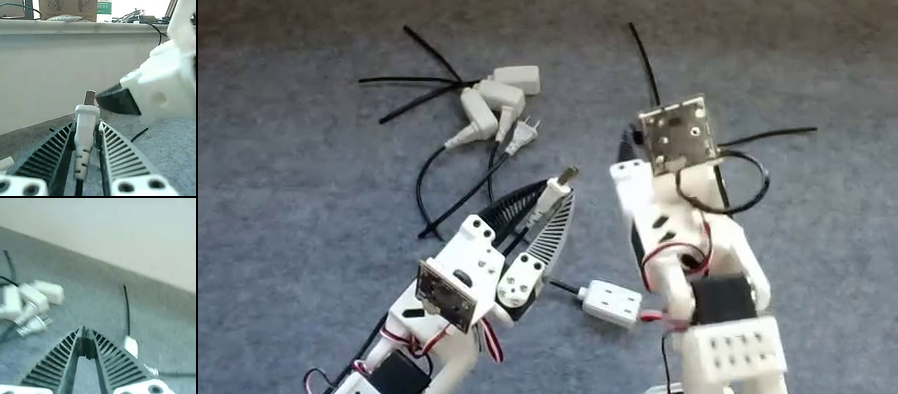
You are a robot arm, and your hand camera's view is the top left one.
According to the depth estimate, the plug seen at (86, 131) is 0.125 m from the camera.
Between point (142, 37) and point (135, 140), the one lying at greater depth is point (142, 37).
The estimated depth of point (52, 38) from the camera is 0.474 m.
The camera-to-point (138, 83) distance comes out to 0.145 m.
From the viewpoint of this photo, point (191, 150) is 0.402 m away.
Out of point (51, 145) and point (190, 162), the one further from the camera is point (190, 162).
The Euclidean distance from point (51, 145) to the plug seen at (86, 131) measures 0.028 m.
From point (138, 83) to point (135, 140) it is 0.326 m.
